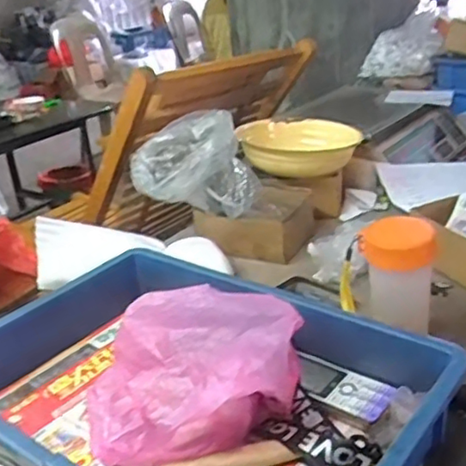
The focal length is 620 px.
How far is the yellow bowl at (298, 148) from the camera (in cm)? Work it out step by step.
Opposite edges: (237, 138), (363, 138)
Actual size: about 20.8 cm
Apparent size = 363 - 237 = 126 px
Depth = focal length * actual size / apparent size = 620 * 20.8 / 126 = 102.3 cm
